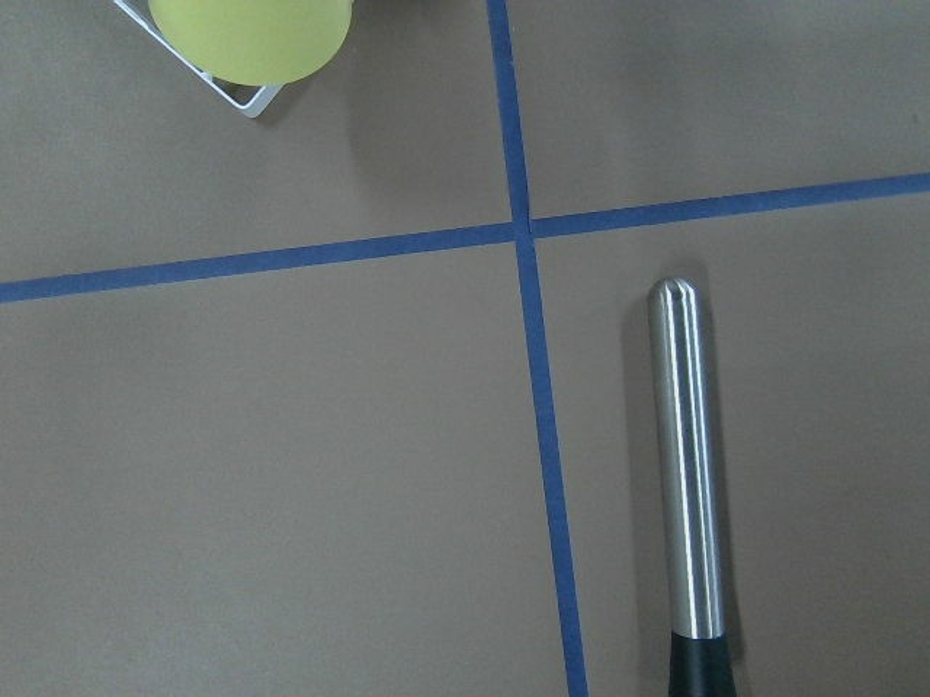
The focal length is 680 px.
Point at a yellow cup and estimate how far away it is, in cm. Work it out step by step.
Location: (247, 42)
Endpoints: (170, 42), (342, 42)
Size in the image = 342 - 170 = 172 px
True size ≈ 6.2 cm
Distance from the camera = focal length × true size / size in the image = 680 × 6.2 / 172 = 24.5 cm
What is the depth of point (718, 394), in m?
0.345
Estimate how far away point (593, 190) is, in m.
0.342
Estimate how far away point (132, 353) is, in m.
0.344
